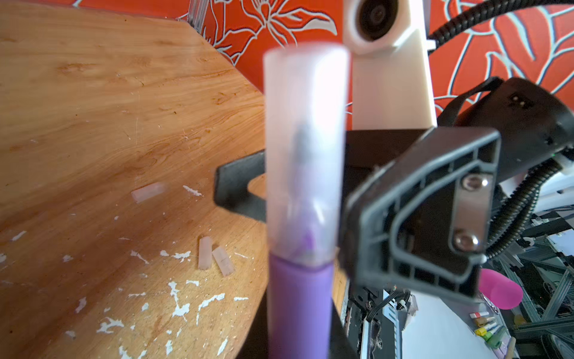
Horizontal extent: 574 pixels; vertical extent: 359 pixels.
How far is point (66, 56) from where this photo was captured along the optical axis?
12.49 inches

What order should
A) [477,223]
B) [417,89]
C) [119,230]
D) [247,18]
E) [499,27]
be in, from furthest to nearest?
[247,18] → [499,27] → [119,230] → [417,89] → [477,223]

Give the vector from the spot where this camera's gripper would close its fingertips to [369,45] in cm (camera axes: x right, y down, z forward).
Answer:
(4.3, -11.6, 1.6)

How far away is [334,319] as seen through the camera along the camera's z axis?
0.238 feet

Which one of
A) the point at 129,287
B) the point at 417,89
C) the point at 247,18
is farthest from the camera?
the point at 247,18

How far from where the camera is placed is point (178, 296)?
22.3cm

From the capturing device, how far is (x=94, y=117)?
0.941ft

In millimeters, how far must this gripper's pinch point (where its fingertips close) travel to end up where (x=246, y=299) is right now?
202

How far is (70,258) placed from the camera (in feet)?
0.642

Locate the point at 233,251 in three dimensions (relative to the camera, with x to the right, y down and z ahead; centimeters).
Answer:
(-8.2, 10.4, 28.5)

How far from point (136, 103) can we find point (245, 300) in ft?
1.119

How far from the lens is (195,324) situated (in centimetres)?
21.8

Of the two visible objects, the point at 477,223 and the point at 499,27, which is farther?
the point at 499,27

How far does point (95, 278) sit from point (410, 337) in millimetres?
481

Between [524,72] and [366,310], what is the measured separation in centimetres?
57.5

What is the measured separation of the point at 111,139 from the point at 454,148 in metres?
0.377

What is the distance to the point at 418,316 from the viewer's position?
1.361ft

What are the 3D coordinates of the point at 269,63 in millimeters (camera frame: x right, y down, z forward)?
(-4, -18, 36)

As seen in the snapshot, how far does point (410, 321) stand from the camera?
389 millimetres

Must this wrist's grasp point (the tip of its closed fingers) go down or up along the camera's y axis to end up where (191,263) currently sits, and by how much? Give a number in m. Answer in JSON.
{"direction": "down", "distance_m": 0.054}

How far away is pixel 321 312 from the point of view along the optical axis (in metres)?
0.048

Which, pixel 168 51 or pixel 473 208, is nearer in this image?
pixel 473 208

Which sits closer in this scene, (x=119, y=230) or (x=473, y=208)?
(x=473, y=208)

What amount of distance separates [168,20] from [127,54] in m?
0.228

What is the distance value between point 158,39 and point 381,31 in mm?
564

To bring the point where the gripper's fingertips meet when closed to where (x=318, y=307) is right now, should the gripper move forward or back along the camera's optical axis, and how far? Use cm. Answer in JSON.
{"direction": "back", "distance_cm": 4.7}

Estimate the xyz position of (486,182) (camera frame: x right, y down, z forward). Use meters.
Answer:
(0.072, 0.003, 0.075)
